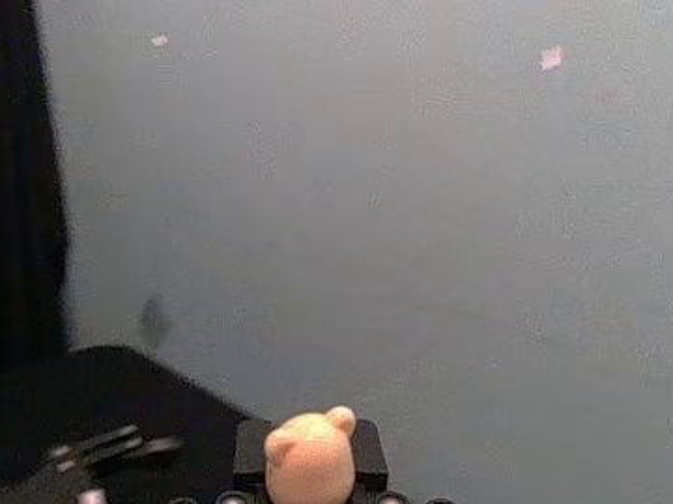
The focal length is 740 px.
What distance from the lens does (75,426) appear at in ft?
2.383

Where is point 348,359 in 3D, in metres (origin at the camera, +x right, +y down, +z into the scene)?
(0.009, 0.091, 0.637)

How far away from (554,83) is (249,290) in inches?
14.36

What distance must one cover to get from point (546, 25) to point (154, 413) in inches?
20.86

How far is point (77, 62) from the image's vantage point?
2.813 feet

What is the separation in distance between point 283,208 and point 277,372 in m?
0.164

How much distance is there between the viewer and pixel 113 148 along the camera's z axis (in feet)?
2.761

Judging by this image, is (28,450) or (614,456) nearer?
(614,456)

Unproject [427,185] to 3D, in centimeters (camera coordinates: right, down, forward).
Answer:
(6.5, -4.9, 54.1)

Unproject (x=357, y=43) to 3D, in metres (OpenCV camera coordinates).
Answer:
(0.016, -0.160, 0.558)

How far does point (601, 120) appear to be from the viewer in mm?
444

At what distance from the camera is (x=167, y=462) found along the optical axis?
44.4 centimetres

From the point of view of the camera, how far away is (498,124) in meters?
0.491

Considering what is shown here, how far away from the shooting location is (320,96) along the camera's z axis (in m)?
0.595

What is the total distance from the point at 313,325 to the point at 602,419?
261 millimetres

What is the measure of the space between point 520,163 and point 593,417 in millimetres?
168

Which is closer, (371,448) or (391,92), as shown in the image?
(371,448)

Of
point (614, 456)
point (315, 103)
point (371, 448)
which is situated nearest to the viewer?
point (371, 448)

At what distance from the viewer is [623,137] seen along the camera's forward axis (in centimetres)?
43.8

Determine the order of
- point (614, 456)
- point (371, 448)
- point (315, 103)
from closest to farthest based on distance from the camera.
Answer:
1. point (371, 448)
2. point (614, 456)
3. point (315, 103)

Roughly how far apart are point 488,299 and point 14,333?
2.276 ft

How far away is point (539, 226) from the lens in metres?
0.487
